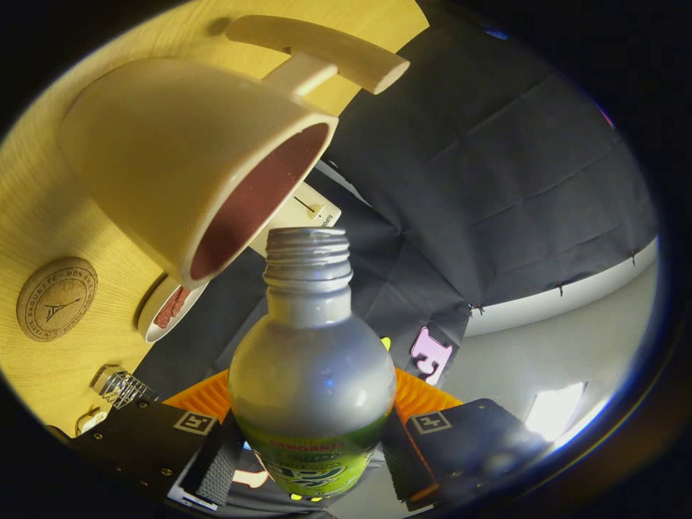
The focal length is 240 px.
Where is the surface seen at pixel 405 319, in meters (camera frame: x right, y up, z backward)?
(0.263, -0.292, -0.969)

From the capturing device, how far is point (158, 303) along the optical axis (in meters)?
0.25

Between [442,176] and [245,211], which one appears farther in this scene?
[442,176]

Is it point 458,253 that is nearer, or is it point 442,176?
point 442,176

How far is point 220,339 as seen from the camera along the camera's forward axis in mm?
549

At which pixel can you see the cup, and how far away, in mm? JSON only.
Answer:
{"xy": [182, 158], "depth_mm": 34}

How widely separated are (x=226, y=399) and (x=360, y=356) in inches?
2.59

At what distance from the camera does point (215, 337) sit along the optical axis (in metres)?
0.54

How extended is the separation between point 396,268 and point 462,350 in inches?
75.64

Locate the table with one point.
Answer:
(38, 217)

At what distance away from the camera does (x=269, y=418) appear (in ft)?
0.20

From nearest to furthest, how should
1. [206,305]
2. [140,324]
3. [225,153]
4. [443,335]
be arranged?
[225,153], [140,324], [206,305], [443,335]

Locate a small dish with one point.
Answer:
(167, 308)

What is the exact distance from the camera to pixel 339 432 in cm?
6.2

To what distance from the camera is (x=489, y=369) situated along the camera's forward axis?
172.1cm

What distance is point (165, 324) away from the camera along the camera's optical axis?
0.34m

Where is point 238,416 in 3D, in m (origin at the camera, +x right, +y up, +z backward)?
(-0.040, -0.072, -0.067)

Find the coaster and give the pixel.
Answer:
(55, 299)

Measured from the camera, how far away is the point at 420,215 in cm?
106.4

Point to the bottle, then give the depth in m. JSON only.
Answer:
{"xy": [311, 375], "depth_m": 0.064}

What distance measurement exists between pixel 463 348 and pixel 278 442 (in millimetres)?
2732

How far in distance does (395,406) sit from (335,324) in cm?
5.4
